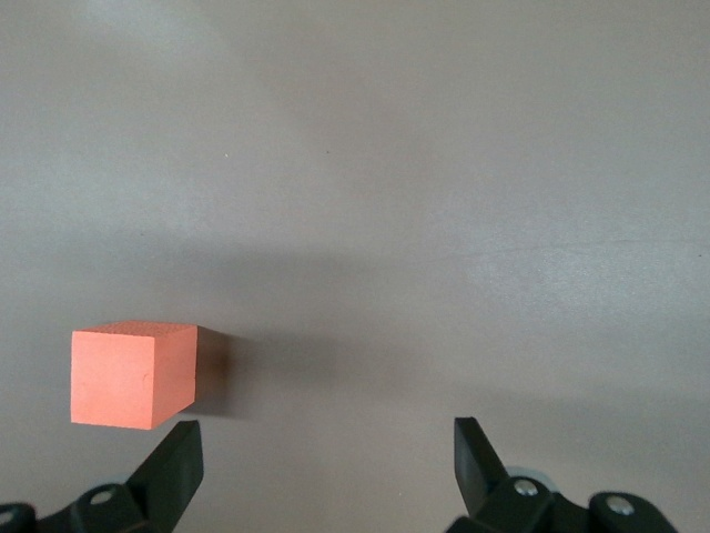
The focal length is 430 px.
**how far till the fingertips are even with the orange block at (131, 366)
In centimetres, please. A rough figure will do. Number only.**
11

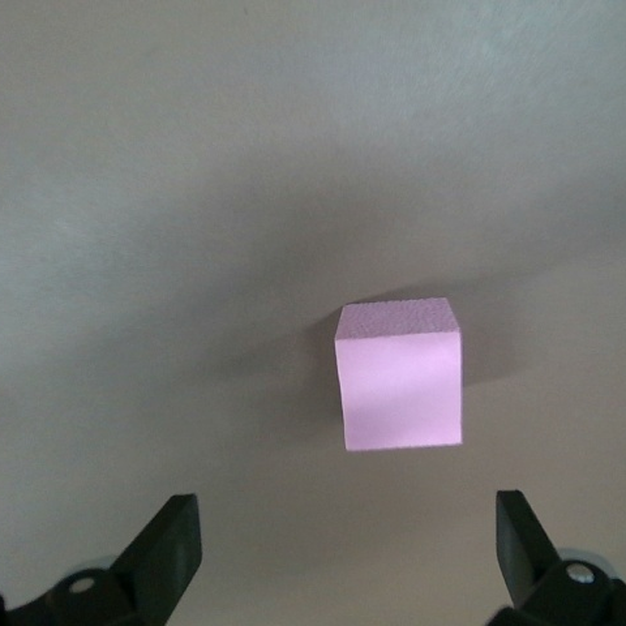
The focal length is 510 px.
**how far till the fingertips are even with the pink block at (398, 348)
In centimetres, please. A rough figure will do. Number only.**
8

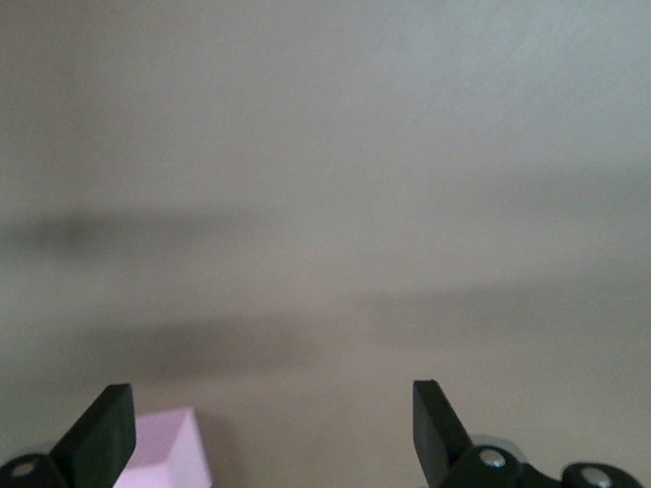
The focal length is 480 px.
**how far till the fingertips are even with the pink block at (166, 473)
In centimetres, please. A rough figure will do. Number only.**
7

